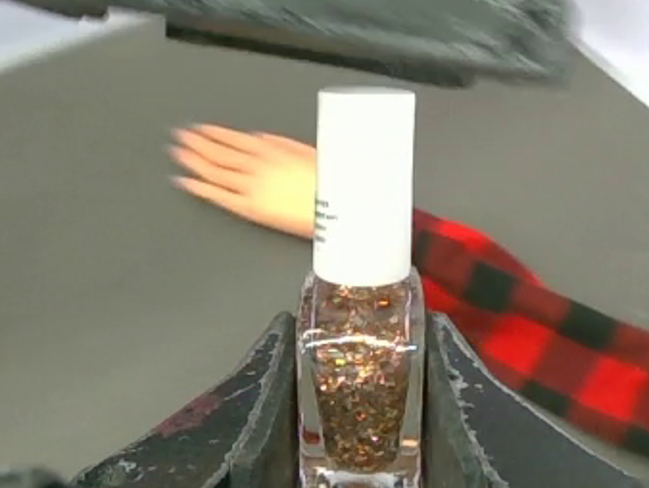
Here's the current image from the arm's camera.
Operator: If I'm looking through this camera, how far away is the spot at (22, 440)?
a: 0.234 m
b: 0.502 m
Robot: b
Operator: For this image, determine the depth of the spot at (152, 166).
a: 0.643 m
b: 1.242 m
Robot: a
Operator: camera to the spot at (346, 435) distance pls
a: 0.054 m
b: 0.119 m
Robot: b
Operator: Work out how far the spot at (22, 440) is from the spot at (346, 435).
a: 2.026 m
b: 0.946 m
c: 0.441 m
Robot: c
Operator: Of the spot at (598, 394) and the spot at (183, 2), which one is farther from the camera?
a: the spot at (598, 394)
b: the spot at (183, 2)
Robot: a
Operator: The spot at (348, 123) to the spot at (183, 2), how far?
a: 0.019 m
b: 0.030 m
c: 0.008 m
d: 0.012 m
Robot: b
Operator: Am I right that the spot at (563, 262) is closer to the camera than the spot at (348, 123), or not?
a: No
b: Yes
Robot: a
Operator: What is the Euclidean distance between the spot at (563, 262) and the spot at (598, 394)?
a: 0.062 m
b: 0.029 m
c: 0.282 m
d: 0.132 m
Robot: d
